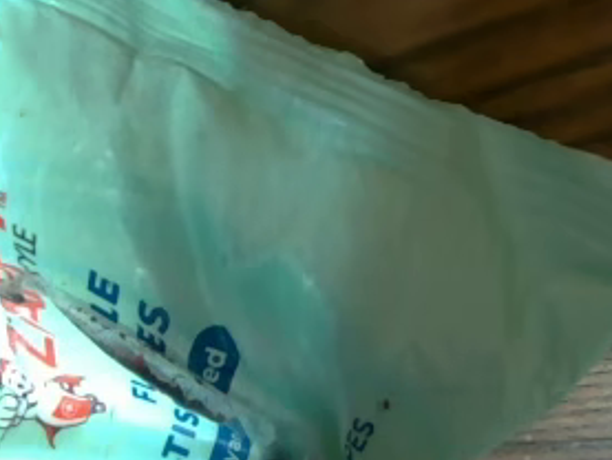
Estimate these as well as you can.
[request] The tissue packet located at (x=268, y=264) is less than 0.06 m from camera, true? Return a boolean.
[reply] false
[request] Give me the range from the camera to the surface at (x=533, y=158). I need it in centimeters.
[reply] 7.4
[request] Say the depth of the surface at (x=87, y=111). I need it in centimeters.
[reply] 8.5
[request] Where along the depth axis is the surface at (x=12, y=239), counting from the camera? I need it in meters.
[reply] 0.093
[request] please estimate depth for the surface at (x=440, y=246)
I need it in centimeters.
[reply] 7.7
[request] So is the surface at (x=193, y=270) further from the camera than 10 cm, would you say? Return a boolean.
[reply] false
